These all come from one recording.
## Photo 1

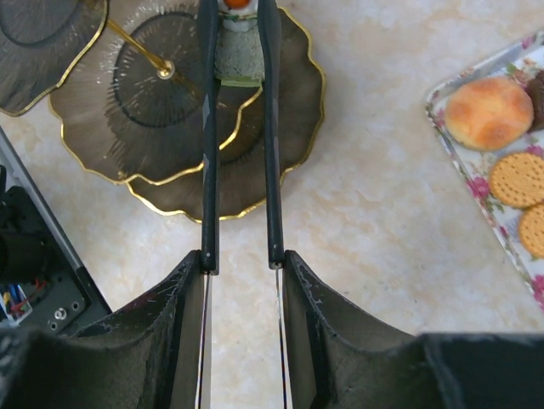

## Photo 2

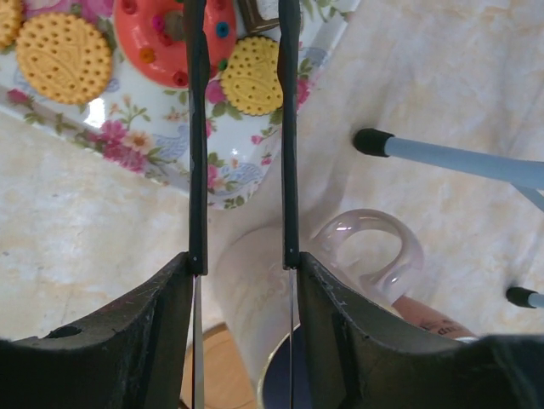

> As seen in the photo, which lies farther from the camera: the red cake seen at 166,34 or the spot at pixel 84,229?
the spot at pixel 84,229
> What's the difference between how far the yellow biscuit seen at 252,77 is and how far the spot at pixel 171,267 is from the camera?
~4.6 inches
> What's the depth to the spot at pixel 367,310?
~3.5 inches
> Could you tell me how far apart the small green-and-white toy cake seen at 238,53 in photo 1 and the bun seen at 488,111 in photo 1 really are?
~10.2 inches
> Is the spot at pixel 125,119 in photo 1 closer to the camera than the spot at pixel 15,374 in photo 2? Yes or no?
no
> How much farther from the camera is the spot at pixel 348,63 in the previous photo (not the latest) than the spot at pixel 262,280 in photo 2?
7.2 inches
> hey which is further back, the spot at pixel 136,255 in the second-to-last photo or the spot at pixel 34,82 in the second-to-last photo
the spot at pixel 136,255 in the second-to-last photo
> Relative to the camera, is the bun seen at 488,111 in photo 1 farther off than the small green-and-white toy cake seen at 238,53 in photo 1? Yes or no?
yes
